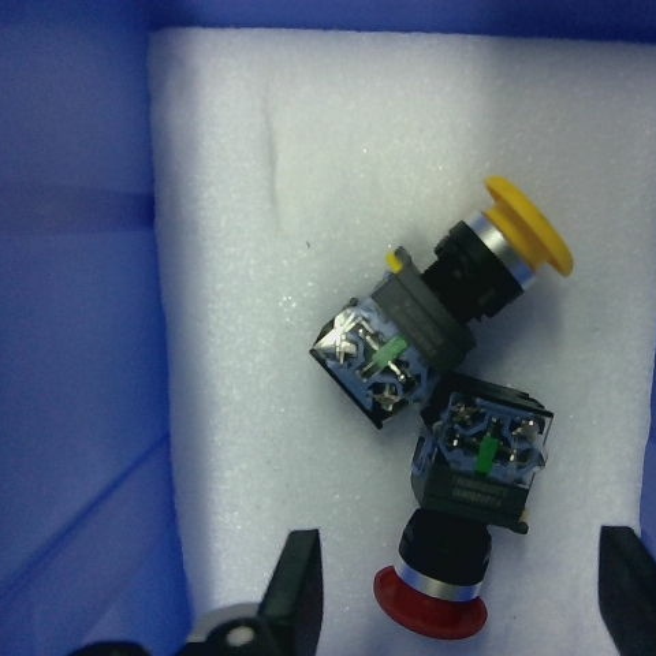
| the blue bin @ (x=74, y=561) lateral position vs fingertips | left by 3.8 in |
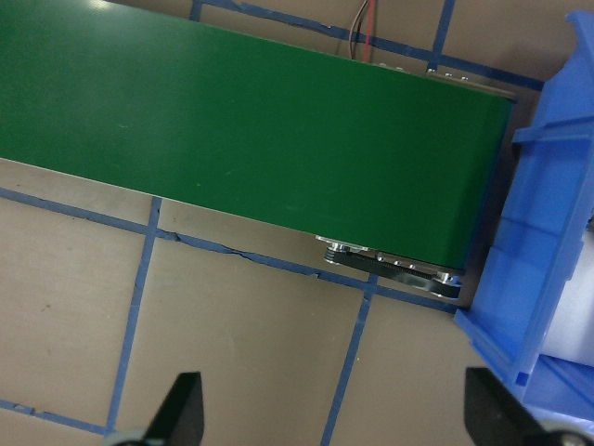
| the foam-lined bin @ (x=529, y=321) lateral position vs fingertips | right by 6.5 in |
